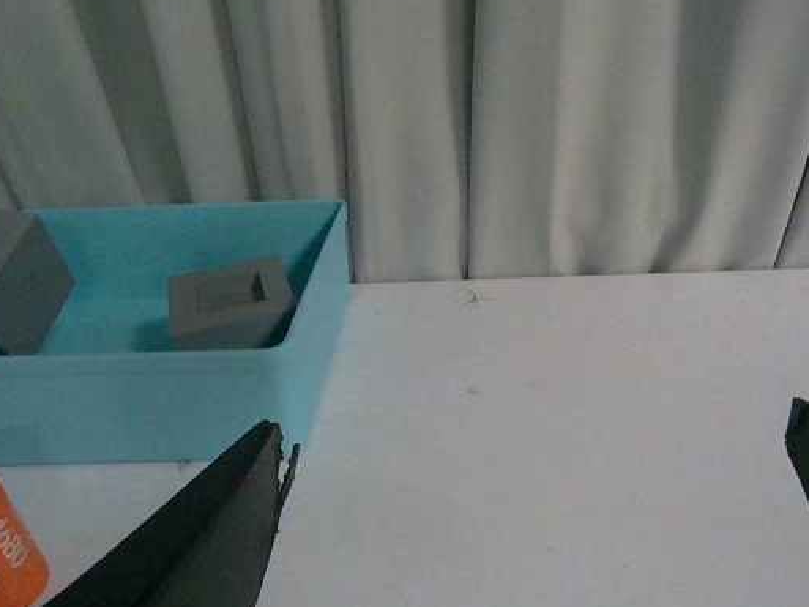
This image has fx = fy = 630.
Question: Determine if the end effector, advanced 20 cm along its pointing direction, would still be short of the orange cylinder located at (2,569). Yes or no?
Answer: No

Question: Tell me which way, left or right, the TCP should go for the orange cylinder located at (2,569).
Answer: Left for the orange cylinder located at (2,569).

